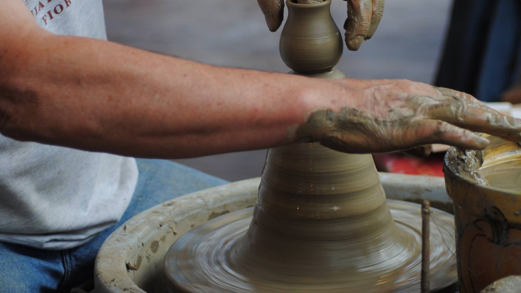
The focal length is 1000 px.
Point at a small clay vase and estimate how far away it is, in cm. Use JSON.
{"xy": [310, 38], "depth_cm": 86.2}
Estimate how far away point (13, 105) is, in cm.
72.7
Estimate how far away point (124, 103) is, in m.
0.722
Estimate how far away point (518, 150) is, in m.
0.834
